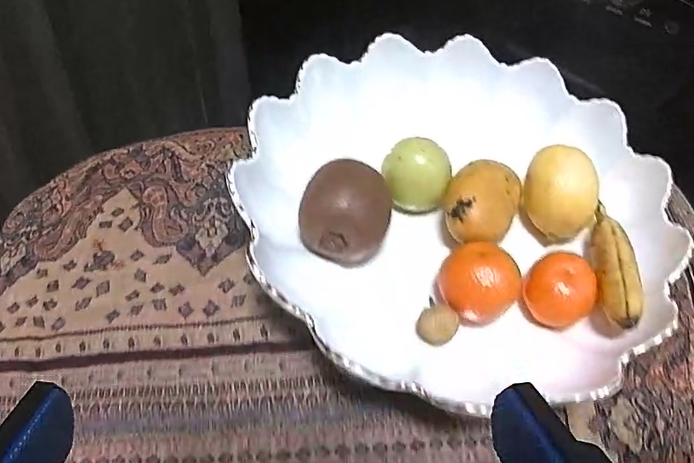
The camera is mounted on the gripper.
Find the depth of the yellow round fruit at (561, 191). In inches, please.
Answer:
about 11.7in
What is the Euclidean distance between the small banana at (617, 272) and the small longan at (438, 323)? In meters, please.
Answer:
about 0.111m
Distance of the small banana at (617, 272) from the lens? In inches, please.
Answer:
about 10.0in
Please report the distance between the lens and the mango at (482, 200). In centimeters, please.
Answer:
about 29.8cm
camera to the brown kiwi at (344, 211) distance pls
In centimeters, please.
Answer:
about 29.4cm
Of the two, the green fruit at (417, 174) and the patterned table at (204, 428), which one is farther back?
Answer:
the green fruit
